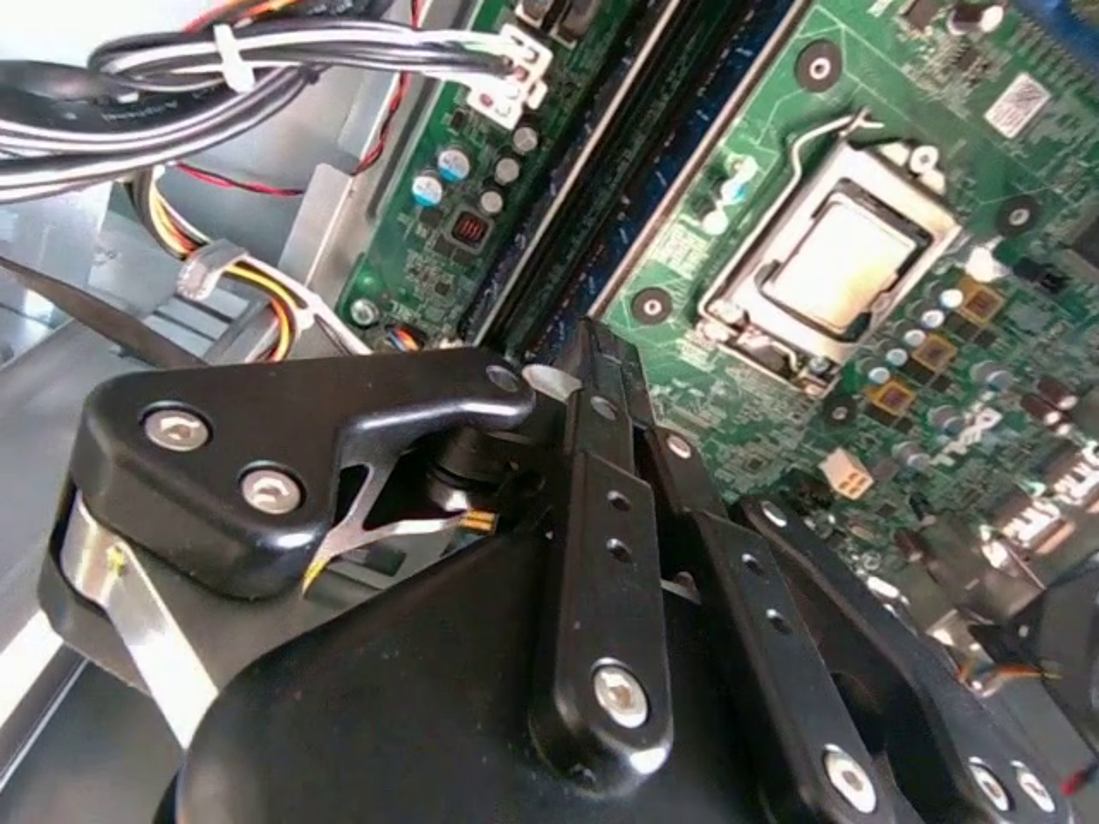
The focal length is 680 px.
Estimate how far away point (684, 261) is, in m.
0.198
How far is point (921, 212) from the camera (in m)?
0.186
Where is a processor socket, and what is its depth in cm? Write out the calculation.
Position in the image: (852, 260)
Edges: (748, 360), (908, 169)
Size in the image = √((908 - 748)² + (360 - 169)²) = 249 px
True size ≈ 6.8 cm
Distance = focal length · true size / size in the image = 680 · 6.8 / 249 = 18.6 cm
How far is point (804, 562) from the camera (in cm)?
11.0
